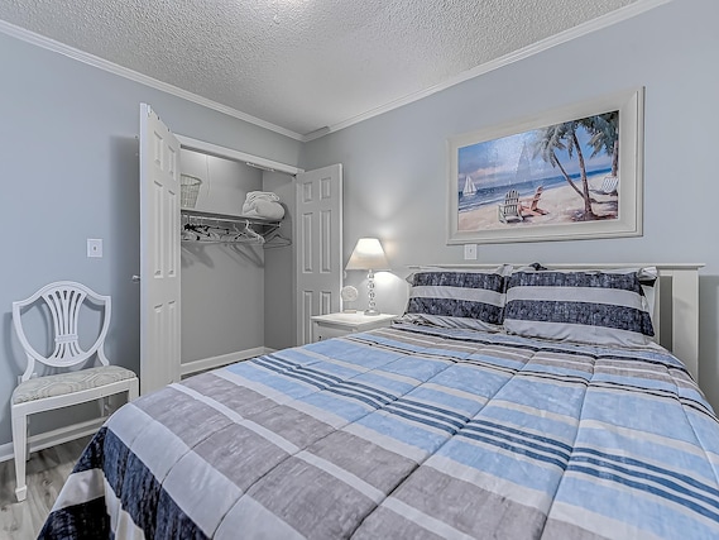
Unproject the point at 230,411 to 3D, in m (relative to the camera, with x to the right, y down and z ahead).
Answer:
(-0.35, 0.39, 0.94)

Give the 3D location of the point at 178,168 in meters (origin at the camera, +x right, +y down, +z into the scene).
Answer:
(-1.45, -0.81, 2.77)

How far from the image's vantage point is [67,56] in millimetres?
2281

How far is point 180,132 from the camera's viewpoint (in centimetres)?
289

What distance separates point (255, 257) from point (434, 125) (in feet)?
8.50

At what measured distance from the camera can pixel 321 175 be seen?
11.5 feet

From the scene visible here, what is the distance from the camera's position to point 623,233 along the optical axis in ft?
6.63

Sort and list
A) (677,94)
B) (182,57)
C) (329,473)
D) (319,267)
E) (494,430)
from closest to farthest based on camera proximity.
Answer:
(329,473) < (494,430) < (677,94) < (182,57) < (319,267)

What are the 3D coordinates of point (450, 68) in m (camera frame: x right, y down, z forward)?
(0.67, -1.48, 2.56)

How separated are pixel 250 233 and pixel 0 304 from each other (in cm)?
223

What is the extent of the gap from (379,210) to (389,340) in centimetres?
169

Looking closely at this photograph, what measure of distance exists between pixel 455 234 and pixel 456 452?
7.00 ft

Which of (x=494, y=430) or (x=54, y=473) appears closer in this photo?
(x=494, y=430)

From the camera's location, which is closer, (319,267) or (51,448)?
(51,448)

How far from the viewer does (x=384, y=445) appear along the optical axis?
76cm

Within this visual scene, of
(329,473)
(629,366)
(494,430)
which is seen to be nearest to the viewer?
(329,473)

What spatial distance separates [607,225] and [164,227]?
293 centimetres

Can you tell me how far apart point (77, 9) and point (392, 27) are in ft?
5.89

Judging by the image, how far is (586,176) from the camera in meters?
2.14

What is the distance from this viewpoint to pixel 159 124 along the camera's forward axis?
7.84ft

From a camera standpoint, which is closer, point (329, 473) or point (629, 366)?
point (329, 473)

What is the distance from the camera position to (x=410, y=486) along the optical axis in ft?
2.06

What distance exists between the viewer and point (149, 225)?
2.26 meters
